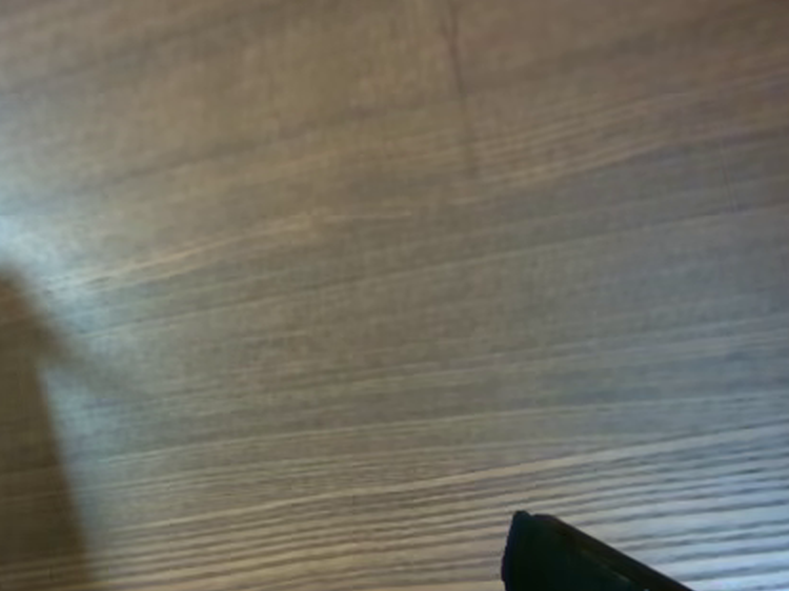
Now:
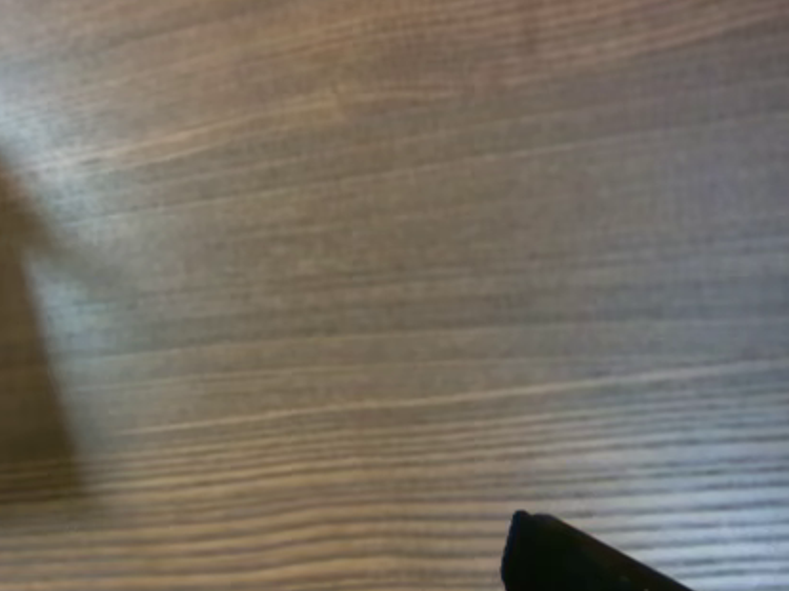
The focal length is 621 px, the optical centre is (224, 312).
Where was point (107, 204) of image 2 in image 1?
[114, 317]
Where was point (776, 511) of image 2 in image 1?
[745, 579]
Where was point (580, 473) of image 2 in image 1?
hidden
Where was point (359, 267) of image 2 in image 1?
[340, 365]
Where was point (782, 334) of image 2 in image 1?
[721, 411]
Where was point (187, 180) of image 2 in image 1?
[184, 293]
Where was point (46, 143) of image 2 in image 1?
[59, 266]
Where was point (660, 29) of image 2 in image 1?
[578, 155]
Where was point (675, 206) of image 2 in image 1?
[611, 301]
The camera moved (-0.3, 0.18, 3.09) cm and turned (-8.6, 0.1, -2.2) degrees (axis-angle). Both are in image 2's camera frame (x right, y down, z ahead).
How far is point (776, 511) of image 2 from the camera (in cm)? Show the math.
Same point in image 1: (745, 579)
Lens distortion: small
Corrected for the turn = (745, 579) rotated by (8.6, -0.1, 2.2) degrees = (708, 493)
Parallax in x = 708 − 776 = -68 px
Pixels from centre = 708 − 224 = 484 px
Depth = (focal length × move right − pixels from centre × move ahead) / parallax = (621 × (-0.3) − 484 × 3.09) / (-68) = (-186.3 − 1495.56) / (-68) = -1681.86 / (-68) = 24.7 cm
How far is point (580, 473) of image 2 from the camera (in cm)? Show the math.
Same point in image 1: hidden, so can't triangulate
Estimated depth ≈ 25.3 cm
